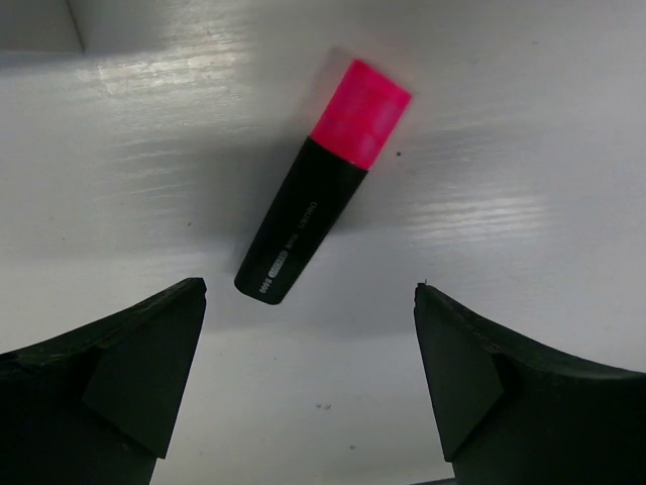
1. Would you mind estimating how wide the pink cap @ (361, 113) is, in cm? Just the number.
2.5
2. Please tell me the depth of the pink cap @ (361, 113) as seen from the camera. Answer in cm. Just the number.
14.2
